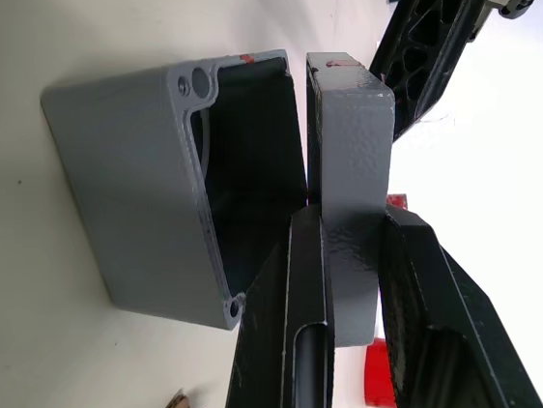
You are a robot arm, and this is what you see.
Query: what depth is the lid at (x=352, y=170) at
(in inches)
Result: 3.2in
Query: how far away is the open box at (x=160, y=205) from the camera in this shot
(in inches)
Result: 3.6in
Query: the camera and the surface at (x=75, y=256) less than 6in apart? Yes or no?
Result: Yes
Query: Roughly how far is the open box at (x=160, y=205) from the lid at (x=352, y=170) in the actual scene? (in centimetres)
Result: 4.5cm
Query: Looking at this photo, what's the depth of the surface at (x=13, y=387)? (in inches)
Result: 3.3in
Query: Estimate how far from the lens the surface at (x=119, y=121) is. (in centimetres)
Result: 8.4cm
